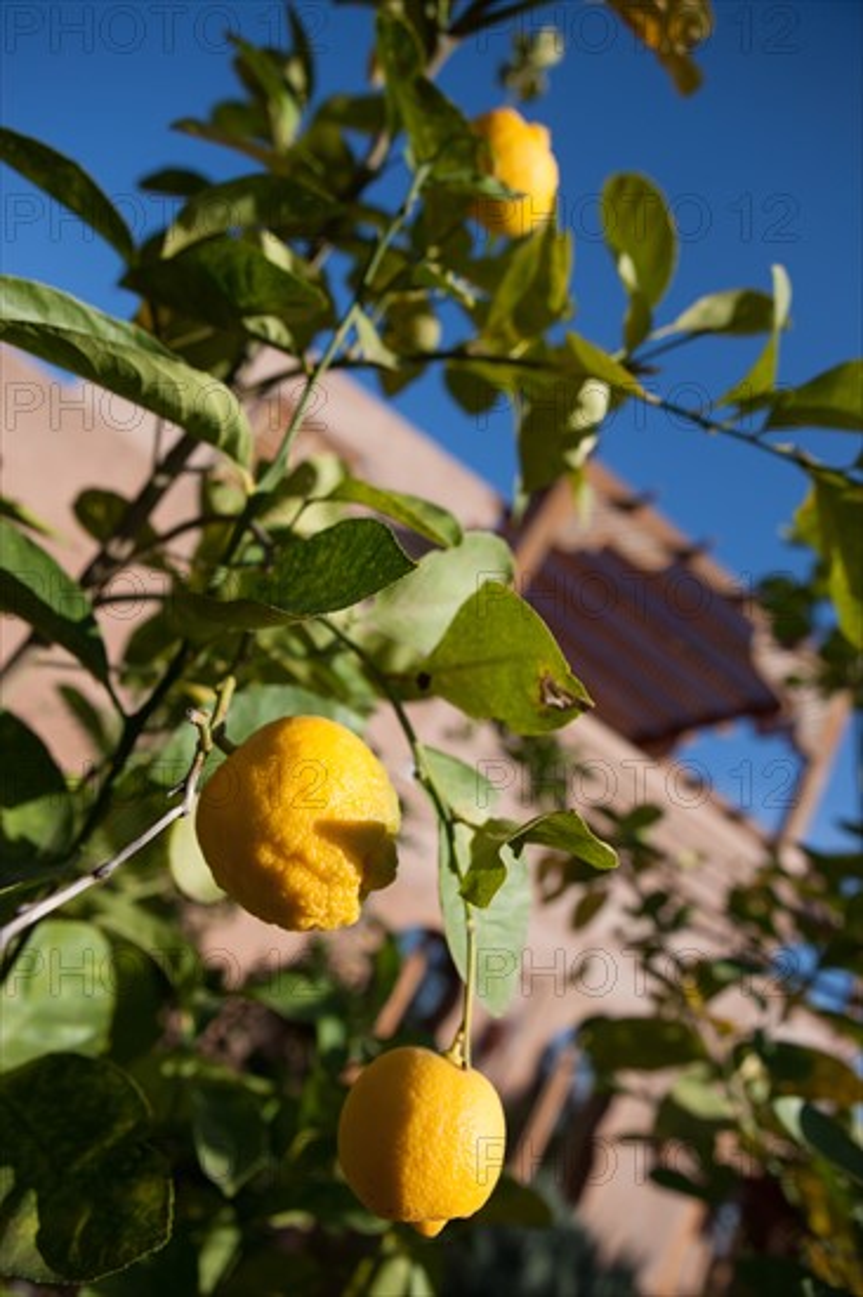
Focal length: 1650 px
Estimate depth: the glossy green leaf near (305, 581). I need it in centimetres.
Roughly 56.9 centimetres.
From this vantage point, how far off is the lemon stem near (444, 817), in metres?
Roughly 0.600 metres.
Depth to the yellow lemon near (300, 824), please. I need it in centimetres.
Roughly 54.5 centimetres.
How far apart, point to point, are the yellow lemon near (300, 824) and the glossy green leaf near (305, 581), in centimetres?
Roughly 8.5 centimetres.
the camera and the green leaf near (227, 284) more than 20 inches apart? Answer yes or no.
Yes.
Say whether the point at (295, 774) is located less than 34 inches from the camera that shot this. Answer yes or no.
Yes.
